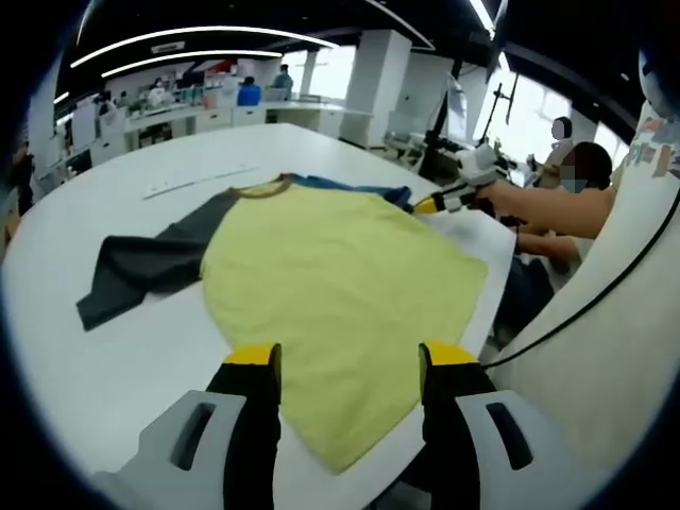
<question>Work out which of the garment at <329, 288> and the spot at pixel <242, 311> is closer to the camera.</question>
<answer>The spot at pixel <242, 311></answer>
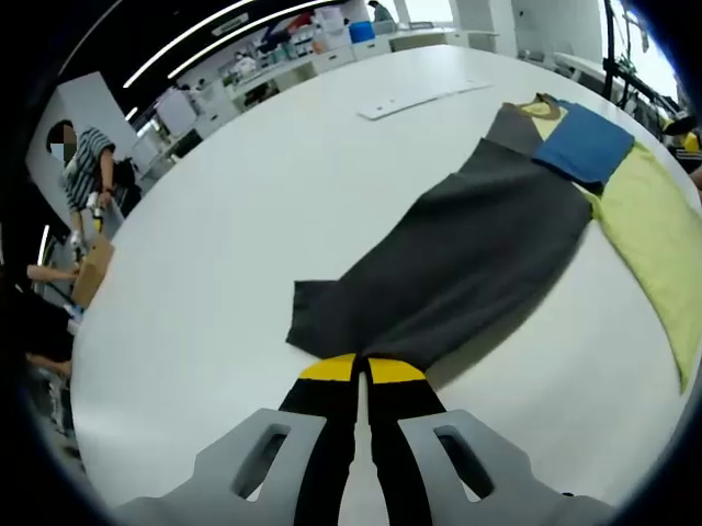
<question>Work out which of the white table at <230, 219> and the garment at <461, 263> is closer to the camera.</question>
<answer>The garment</answer>
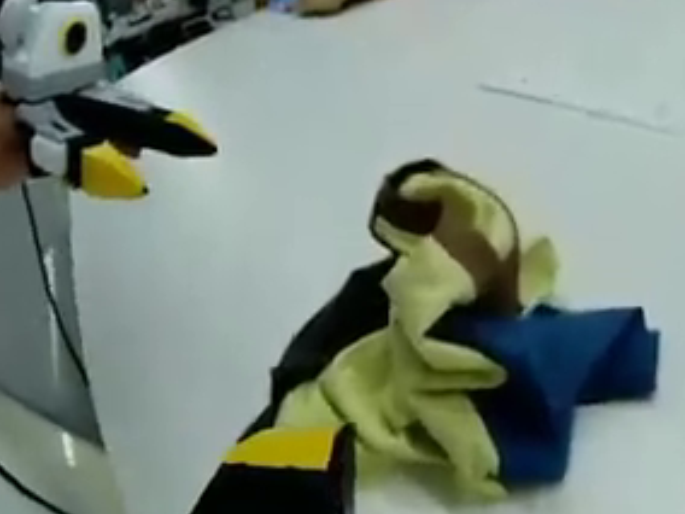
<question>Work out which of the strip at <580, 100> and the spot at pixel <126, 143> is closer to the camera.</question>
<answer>The spot at pixel <126, 143></answer>
